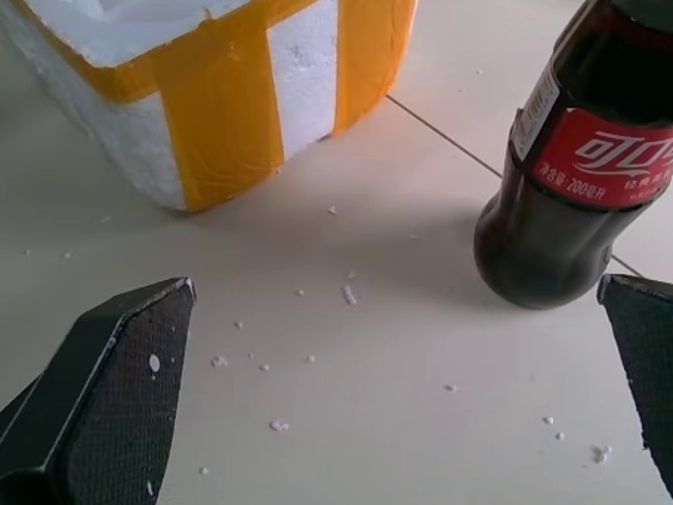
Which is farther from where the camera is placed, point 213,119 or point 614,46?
point 213,119

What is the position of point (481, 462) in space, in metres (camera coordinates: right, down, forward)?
(0.052, 0.075, 0.209)

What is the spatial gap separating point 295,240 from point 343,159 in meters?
0.05

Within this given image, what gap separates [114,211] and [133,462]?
8.27 inches

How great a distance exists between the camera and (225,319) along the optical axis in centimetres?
23.8

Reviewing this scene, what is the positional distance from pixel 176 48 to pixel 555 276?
165mm

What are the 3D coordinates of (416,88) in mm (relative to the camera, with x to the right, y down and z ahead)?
(41, -86, 309)

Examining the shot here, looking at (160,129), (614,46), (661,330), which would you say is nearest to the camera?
(661,330)

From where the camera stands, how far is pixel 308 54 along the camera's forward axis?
0.782 feet

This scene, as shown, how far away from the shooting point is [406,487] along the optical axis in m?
0.20

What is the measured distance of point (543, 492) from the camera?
0.662 ft

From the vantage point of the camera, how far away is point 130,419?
7.1cm

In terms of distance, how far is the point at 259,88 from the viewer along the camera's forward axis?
0.765ft

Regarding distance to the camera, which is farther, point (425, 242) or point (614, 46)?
point (425, 242)

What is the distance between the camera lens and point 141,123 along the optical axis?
214 millimetres

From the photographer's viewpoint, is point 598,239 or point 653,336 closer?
point 653,336

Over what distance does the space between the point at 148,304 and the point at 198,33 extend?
0.461ft

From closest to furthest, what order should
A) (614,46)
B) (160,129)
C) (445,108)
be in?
(614,46), (160,129), (445,108)

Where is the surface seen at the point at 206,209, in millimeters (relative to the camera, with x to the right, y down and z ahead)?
(-60, -20, 267)

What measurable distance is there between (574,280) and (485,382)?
0.181 feet

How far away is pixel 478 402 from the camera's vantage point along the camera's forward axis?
0.22 meters

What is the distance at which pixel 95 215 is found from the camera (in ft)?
0.85
